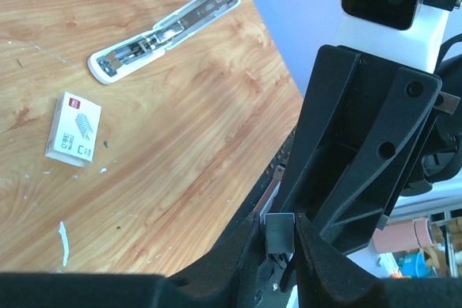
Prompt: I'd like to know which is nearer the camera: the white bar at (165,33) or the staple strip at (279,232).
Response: the staple strip

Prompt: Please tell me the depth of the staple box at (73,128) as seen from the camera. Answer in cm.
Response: 27.2 cm

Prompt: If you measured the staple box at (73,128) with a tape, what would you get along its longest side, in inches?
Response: 2.2 in

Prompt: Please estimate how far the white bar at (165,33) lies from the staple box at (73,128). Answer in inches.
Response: 6.0 in

